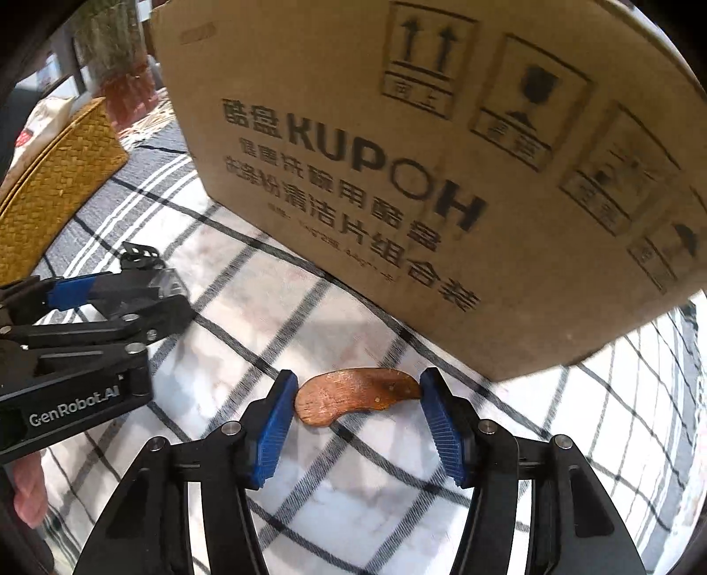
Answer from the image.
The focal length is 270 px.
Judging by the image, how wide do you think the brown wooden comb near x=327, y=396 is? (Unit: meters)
0.018 meters.

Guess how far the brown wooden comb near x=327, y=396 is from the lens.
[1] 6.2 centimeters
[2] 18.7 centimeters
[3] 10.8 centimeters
3

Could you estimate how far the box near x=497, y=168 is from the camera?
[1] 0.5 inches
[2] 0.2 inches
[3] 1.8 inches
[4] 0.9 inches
3

